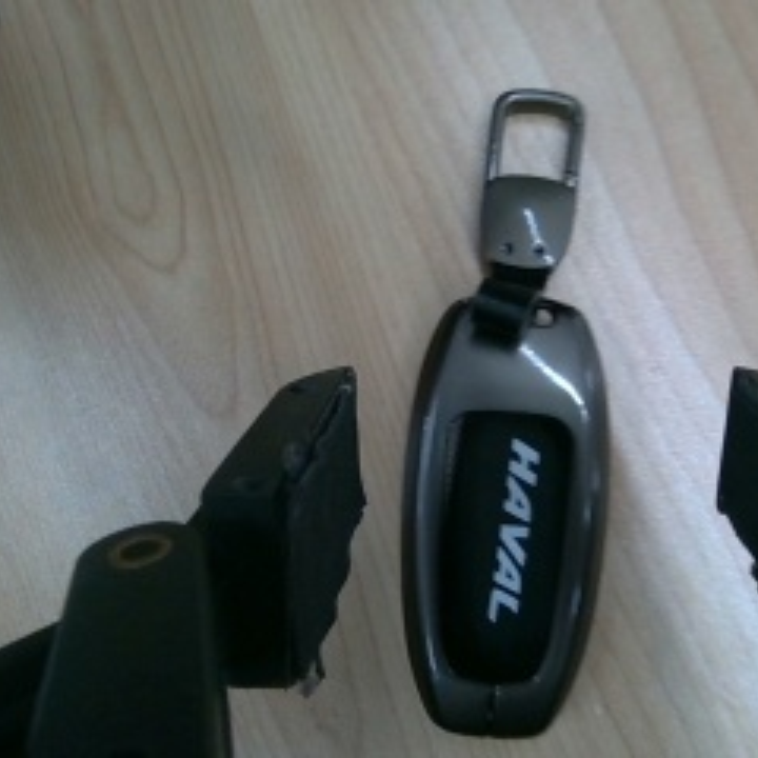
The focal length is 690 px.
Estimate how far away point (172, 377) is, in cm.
15.6
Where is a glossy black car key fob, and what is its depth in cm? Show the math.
Pixel: (510, 434)
Edges: (416, 408), (605, 418)
Size in the image = √((605 - 416)² + (418 - 408)²) = 189 px
Real size ≈ 3.8 cm
Depth = focal length × real size / size in the image = 690 × 3.8 / 189 = 13.9 cm
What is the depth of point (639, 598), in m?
0.150
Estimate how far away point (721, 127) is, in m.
0.158
